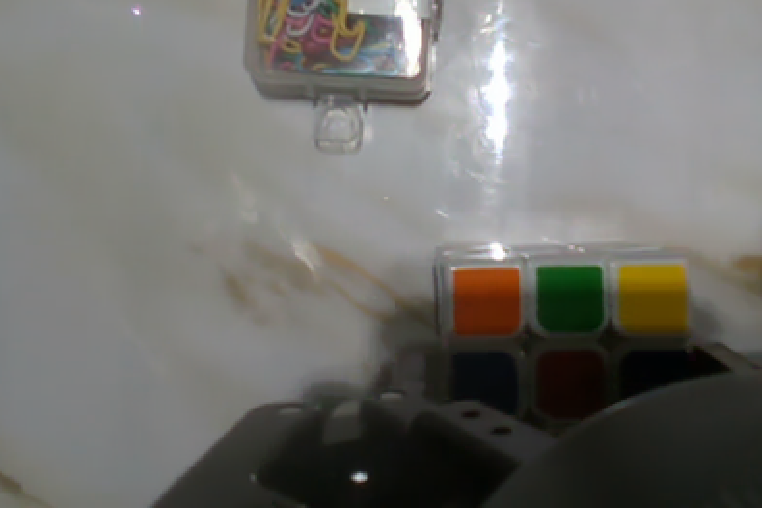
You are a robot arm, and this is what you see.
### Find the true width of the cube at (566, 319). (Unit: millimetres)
The breadth of the cube at (566, 319) is about 13 millimetres.

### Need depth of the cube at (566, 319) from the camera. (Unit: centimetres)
The range from the camera to the cube at (566, 319) is 18 centimetres.

